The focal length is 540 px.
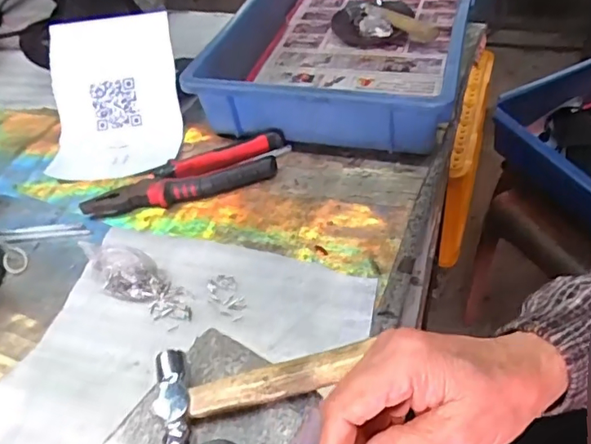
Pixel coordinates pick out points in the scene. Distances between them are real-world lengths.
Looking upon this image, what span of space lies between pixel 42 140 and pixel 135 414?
458 mm

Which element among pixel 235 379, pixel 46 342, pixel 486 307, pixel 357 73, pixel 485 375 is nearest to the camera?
pixel 485 375

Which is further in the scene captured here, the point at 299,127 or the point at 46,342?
the point at 299,127

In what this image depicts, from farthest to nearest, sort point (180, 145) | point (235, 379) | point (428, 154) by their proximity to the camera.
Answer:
point (180, 145), point (428, 154), point (235, 379)

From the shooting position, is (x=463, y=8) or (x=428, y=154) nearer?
(x=428, y=154)

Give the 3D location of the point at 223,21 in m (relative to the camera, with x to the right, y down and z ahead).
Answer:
(-0.121, -0.337, 0.912)

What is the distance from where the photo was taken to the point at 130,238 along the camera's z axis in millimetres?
531

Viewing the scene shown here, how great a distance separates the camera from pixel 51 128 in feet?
2.258

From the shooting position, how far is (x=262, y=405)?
0.324 metres

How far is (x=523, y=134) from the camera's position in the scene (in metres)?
0.676

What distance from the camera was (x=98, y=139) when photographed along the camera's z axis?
2.181ft

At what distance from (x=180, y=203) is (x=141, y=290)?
4.70 inches

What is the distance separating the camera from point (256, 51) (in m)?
0.790

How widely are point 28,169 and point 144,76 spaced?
0.174m

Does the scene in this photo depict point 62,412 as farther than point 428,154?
No

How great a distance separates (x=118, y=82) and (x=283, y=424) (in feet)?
1.610

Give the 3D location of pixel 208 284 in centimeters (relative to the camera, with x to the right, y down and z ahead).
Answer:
(-7.7, 5.6, 48.4)

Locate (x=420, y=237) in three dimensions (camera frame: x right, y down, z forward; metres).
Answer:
(0.113, 0.014, 0.479)

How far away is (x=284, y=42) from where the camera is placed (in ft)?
2.609

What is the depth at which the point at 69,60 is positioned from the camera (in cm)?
65.7

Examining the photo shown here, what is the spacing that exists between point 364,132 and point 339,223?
10.8 centimetres

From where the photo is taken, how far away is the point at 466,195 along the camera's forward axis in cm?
102.7

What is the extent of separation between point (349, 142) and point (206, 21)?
0.449 m
